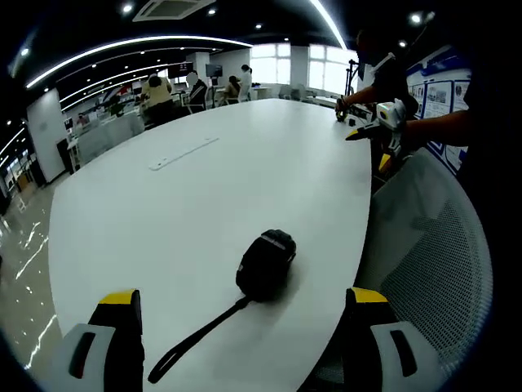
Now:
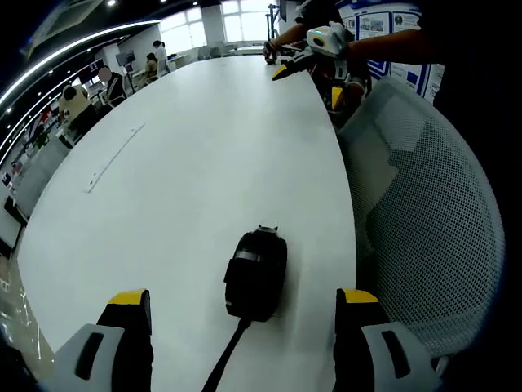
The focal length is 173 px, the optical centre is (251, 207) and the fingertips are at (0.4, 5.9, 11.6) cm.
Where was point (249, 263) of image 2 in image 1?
[267, 244]
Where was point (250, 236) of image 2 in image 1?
[271, 231]
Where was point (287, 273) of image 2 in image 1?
[292, 277]
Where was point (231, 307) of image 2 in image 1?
[240, 274]
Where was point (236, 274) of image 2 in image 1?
[255, 251]
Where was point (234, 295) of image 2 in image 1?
[247, 267]
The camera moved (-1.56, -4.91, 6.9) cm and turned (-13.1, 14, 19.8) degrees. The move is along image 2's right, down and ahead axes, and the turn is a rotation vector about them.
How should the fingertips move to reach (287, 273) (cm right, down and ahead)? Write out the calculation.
Match in image 1: (292, 277)
Lens distortion: small
Without the rotation = (292, 277) rotated by (13.1, -14, -19.8) degrees = (261, 224)
Parallax in y = 224 − 273 = -49 px
Pixels from centre = 224 − 207 = 17 px
Depth = (focal length × move down − pixels from centre × move ahead) / parallax = (173 × (-4.91) − 17 × 6.9) / (-49) = (-849.43 − 117.3) / (-49) = -966.73 / (-49) = 19.7 cm
Right of the camera ≈ 4.3 cm
Down from the camera ≈ 8.2 cm
From the fingertips = (right, down, depth) − fingertips = (4.3, 8.2, 19.7) − (0.4, 5.9, 11.6) = (3.9, 2.3, 8.1) cm
If I closed now, would that point be between the fingertips? no
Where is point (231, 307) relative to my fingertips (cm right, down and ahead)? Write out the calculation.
Match in image 1: (240, 274)
Lens distortion: too large to triangulate
Depth by eye ≈ 12.9 cm
Right of the camera ≈ -1.8 cm
Down from the camera ≈ 8.5 cm
From the fingertips = (right, down, depth) − fingertips = (-1.8, 8.5, 12.9) − (0.4, 5.9, 11.6) = (-2.2, 2.6, 1.3) cm
If I closed now, would that point be between the fingertips? no
